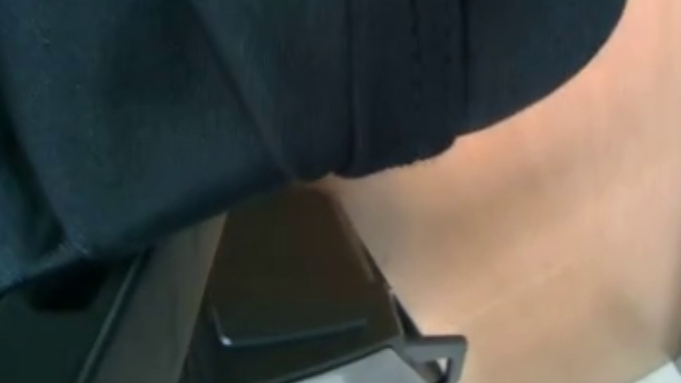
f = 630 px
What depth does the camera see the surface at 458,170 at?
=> 76.6 centimeters.
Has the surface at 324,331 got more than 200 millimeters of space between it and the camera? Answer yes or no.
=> Yes.
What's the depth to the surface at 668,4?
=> 63.1 centimeters.
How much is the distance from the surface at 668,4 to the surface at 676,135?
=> 32.3 centimeters.
